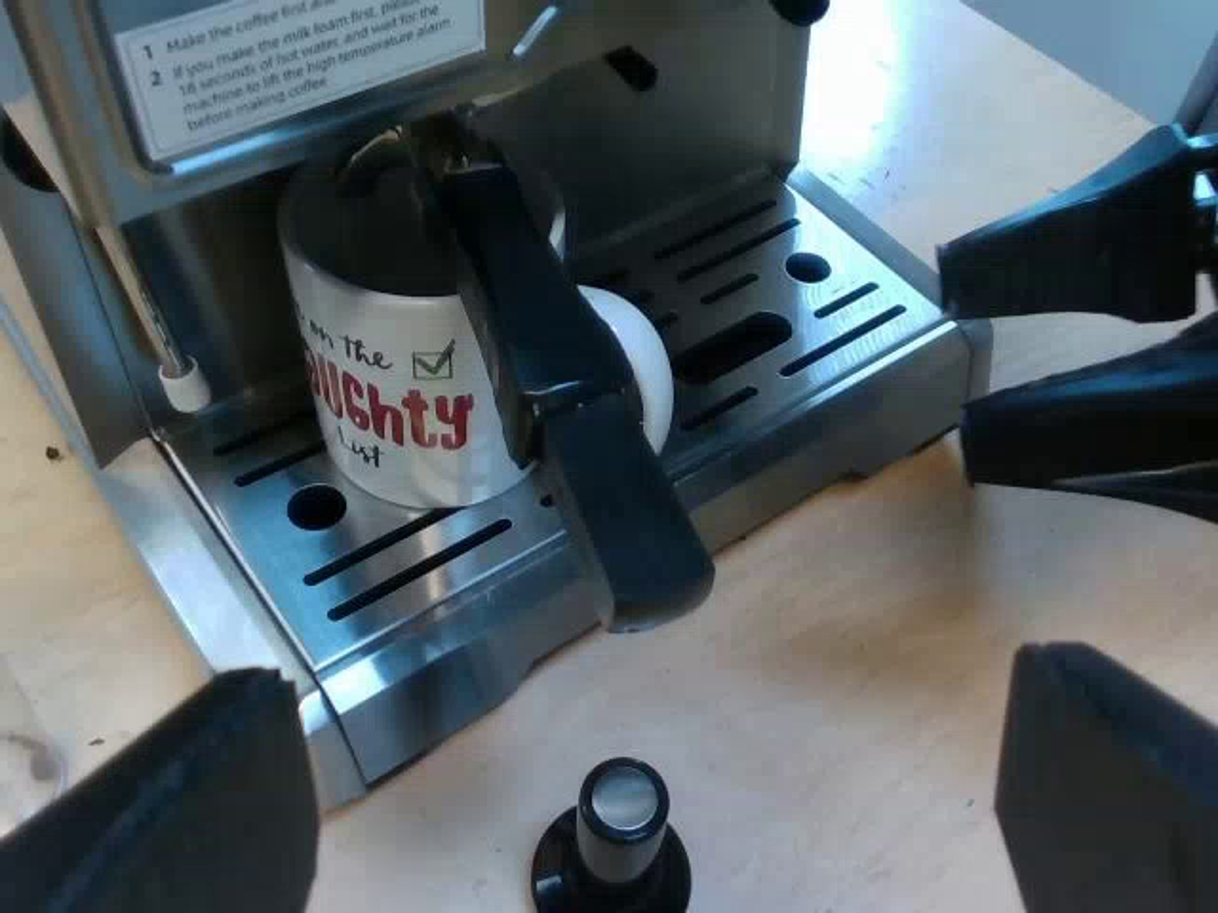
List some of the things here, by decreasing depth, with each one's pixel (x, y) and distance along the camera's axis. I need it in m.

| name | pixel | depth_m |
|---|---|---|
| white mug | [402, 390] | 0.331 |
| black portafilter | [1133, 240] | 0.323 |
| black coffee tamper | [617, 851] | 0.308 |
| black portafilter | [568, 396] | 0.226 |
| silver espresso machine | [151, 149] | 0.198 |

